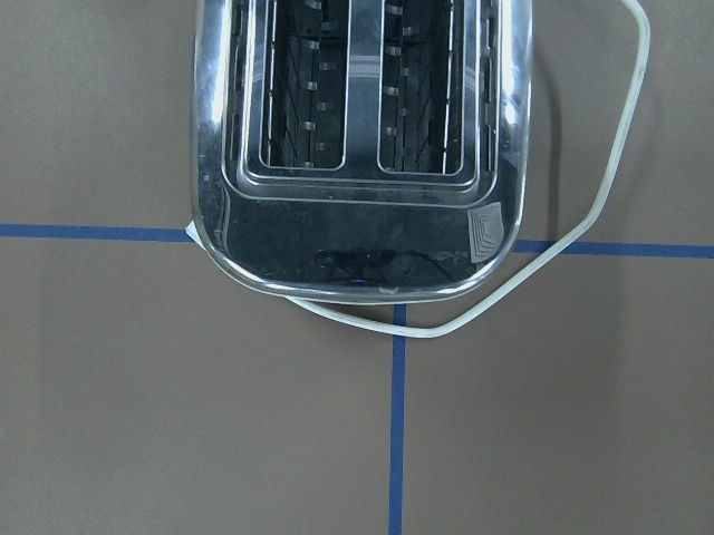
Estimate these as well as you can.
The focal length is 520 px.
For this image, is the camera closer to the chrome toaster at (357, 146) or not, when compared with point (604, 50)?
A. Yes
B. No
A. Yes
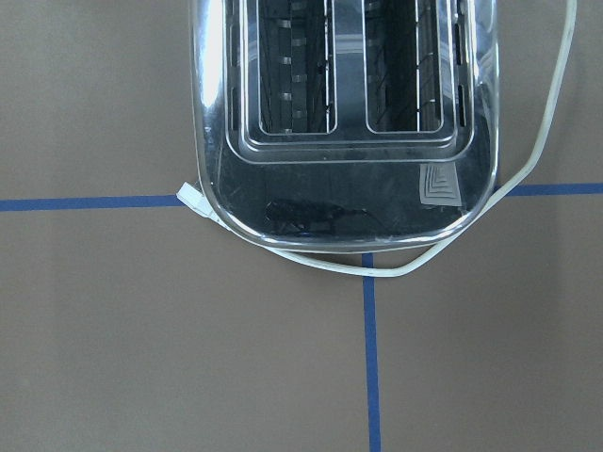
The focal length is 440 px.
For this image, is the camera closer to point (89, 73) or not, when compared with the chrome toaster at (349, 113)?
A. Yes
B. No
B. No
